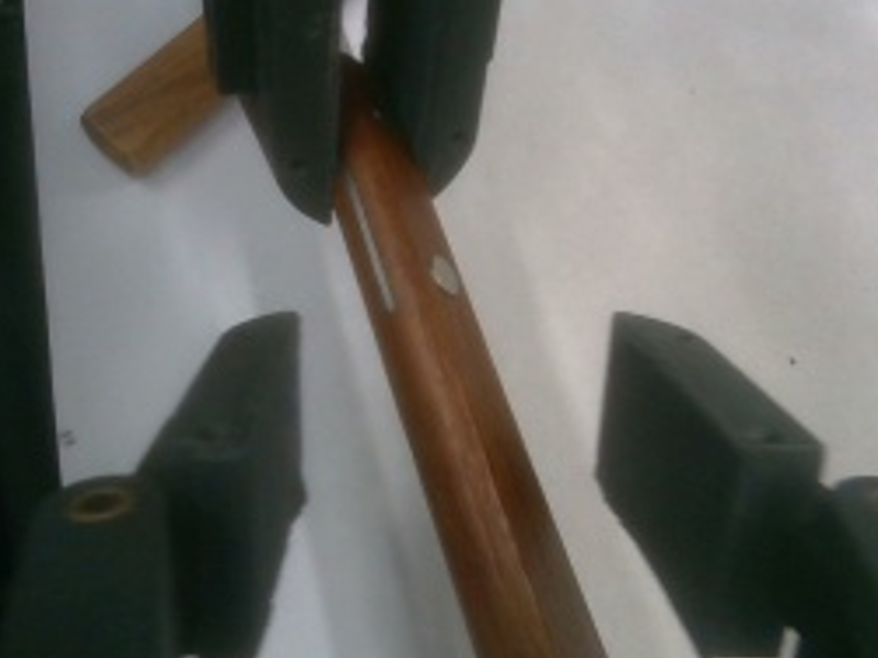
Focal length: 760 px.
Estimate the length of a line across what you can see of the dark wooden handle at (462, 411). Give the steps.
True size ~ 1.3 cm
Edge pixels: (406, 433), (504, 395)
Size in the image = sqrt((504 - 406)**2 + (433 - 395)**2) = 105 px
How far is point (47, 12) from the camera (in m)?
0.168
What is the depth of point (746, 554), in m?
0.068
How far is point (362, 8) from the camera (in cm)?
17.4
